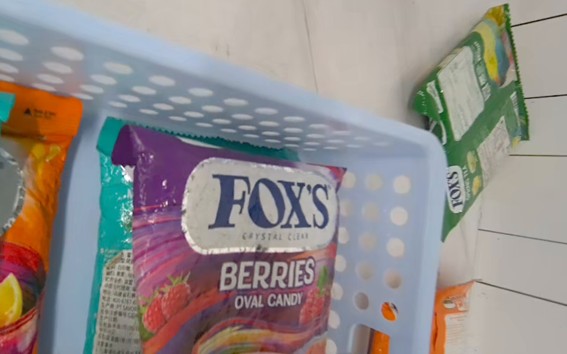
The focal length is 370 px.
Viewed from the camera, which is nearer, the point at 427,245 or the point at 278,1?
the point at 427,245

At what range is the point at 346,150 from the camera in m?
0.210

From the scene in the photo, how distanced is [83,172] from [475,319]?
17.48 inches

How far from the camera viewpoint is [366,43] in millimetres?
294

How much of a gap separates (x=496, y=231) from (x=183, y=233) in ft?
1.381

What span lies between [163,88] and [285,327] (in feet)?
0.352

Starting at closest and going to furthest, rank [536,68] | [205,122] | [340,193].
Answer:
1. [205,122]
2. [340,193]
3. [536,68]

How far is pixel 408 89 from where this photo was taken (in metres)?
0.334

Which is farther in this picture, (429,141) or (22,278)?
(429,141)

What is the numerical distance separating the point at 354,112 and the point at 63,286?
0.472 feet

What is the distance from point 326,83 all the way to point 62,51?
196 mm

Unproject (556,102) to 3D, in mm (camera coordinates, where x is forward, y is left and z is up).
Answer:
(443, -265, 71)

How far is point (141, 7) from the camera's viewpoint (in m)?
0.172

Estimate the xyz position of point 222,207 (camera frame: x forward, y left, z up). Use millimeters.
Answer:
(135, 24, -10)

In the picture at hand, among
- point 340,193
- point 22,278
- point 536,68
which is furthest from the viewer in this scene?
point 536,68

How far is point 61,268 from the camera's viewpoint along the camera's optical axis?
0.498 feet

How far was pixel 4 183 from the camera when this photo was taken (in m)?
0.121

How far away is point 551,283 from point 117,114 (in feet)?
1.423

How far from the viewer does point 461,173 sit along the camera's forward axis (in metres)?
0.360

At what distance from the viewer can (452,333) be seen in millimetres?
347

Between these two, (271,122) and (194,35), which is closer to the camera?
(271,122)

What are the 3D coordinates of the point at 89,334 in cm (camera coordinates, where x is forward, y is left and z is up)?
(14.7, 8.4, -6.4)

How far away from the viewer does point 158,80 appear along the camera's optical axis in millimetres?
112
